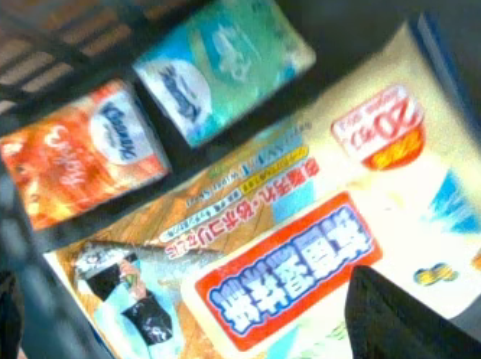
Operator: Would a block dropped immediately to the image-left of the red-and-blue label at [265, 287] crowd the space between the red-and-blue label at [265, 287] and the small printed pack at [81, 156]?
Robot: yes
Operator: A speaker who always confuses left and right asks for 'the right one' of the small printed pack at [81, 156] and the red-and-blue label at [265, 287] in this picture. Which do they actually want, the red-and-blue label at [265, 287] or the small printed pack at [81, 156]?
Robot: the small printed pack
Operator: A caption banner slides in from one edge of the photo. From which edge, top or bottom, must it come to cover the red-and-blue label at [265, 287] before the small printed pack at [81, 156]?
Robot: bottom
